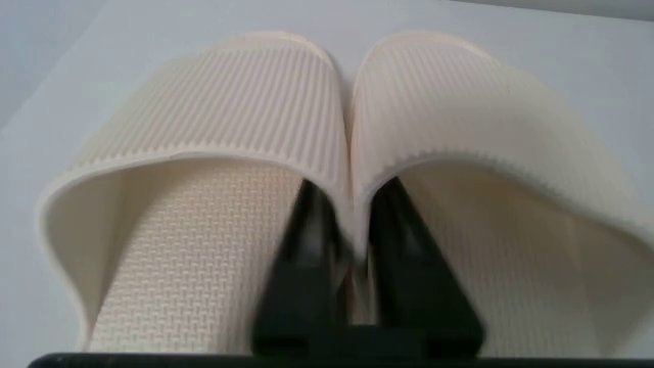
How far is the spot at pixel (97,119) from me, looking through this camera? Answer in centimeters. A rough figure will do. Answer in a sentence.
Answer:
Looking through the camera, the spot at pixel (97,119) is about 19 cm away.
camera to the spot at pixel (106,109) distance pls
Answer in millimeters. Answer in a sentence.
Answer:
The spot at pixel (106,109) sits 192 mm from the camera.
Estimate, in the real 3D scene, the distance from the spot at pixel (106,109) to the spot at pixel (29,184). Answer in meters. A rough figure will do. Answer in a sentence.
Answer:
Measured point to point, the spot at pixel (106,109) and the spot at pixel (29,184) are 0.05 m apart.
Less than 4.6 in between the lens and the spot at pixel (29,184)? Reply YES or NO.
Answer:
NO
